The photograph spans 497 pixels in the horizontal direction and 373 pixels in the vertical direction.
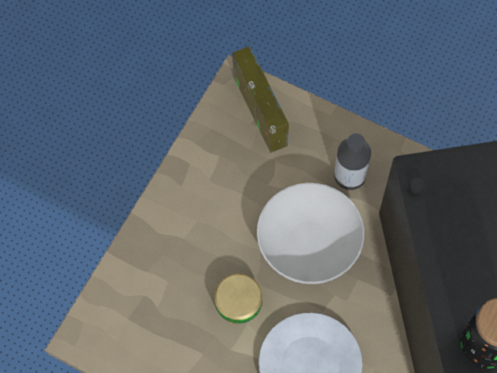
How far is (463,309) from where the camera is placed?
5.490 ft

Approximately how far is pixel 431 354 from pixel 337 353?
8.96 inches

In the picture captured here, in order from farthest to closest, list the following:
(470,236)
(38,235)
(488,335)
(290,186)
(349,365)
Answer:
(38,235), (290,186), (349,365), (470,236), (488,335)

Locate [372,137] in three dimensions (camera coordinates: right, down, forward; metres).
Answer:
(0.236, -0.094, 2.062)

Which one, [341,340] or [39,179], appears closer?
[341,340]

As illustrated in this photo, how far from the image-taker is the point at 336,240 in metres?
1.98

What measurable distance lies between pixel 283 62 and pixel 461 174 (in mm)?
1277

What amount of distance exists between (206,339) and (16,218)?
1.05 m

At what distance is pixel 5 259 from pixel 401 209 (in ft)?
4.34

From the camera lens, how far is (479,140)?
2.87 meters

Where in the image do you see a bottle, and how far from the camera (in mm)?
(352, 162), 1919 mm

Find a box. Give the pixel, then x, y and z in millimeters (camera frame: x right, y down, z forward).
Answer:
(260, 99), at (22, -159, 1987)

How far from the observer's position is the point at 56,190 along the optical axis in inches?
111.47

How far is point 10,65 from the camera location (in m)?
2.98

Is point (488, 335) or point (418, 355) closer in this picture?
point (488, 335)

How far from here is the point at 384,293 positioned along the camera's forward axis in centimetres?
194.0

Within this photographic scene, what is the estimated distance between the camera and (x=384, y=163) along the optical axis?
6.694 ft

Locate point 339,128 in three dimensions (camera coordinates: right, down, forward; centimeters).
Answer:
(17.5, -11.1, 207.0)

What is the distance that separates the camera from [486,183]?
1.76 m
